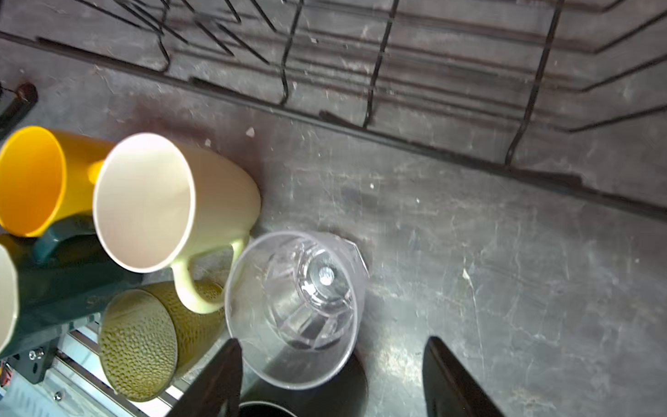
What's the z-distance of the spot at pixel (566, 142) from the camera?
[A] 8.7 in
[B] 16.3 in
A
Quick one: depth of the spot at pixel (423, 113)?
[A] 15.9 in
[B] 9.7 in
B
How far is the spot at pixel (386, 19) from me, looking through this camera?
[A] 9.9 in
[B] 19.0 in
A
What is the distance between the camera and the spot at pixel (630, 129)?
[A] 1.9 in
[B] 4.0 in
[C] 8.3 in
C
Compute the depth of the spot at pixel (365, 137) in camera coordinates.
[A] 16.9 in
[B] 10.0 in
B
